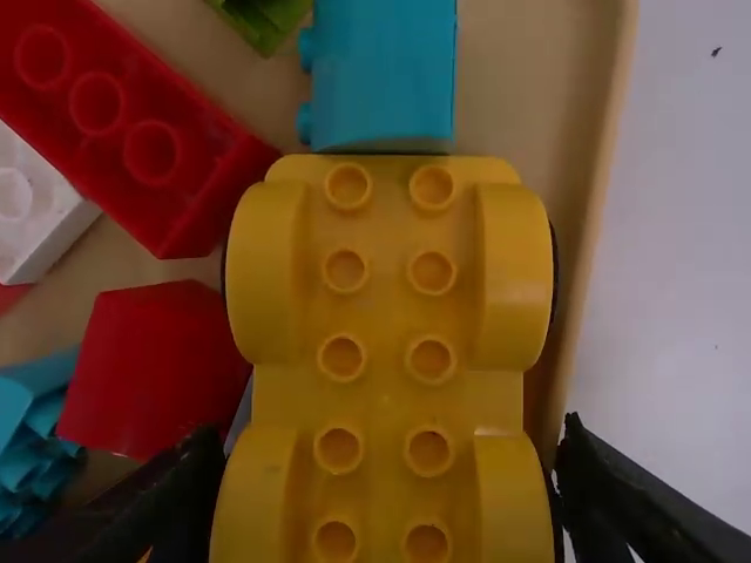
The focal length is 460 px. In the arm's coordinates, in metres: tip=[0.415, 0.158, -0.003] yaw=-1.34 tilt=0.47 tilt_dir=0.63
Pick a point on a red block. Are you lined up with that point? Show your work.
Red block: at (119, 122)
Where the gripper would land: (387, 452)
Error right in the picture ≈ -0.053 m
Error up in the picture ≈ 0.068 m
Picture right, in the arm's axes = (cos(yaw), sin(yaw)) = (cos(-1.34), sin(-1.34)) = (0.229, -0.973)
Picture up, in the arm's axes = (-sin(yaw), cos(yaw)) = (0.973, 0.229)
Move = error right · picture right + error up · picture up = -0.053 · (0.229, -0.973) + 0.068 · (0.973, 0.229) = (0.054, 0.067) m
New position = tip + move = (0.415, 0.158) + (0.054, 0.067) = (0.469, 0.225) m
Distance to move = √(0.054² + 0.067²) = 0.086 m
Lined up (within 0.02 m)? 0.086 ≥ 0.02, so no
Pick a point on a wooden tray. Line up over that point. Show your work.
Wooden tray: at (543, 63)
Where the gripper would land: (387, 452)
Error right in the picture ≈ 0.033 m
Error up in the picture ≈ 0.083 m
Picture right, in the arm's axes = (cos(yaw), sin(yaw)) = (cos(-1.34), sin(-1.34)) = (0.229, -0.973)
Picture up, in the arm's axes = (-sin(yaw), cos(yaw)) = (0.973, 0.229)
Move = error right · picture right + error up · picture up = 0.033 · (0.229, -0.973) + 0.083 · (0.973, 0.229) = (0.088, -0.013) m
New position = tip + move = (0.415, 0.158) + (0.088, -0.013) = (0.503, 0.145) m
Distance to move = √(0.088² + (-0.013)²) = 0.089 m
Already lined up (within 0.02 m)? 0.089 ≥ 0.02, so no
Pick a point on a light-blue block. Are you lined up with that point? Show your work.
Light-blue block: at (379, 58)
Where the gripper would land: (387, 452)
Error right in the picture ≈ 0.001 m
Error up in the picture ≈ 0.075 m
Picture right, in the arm's axes = (cos(yaw), sin(yaw)) = (cos(-1.34), sin(-1.34)) = (0.229, -0.973)
Picture up, in the arm's axes = (-sin(yaw), cos(yaw)) = (0.973, 0.229)
Move = error right · picture right + error up · picture up = 0.001 · (0.229, -0.973) + 0.075 · (0.973, 0.229) = (0.073, 0.016) m
New position = tip + move = (0.415, 0.158) + (0.073, 0.016) = (0.488, 0.174) m
Distance to move = √(0.073² + 0.016²) = 0.075 m
Lined up (within 0.02 m)? 0.075 ≥ 0.02, so no
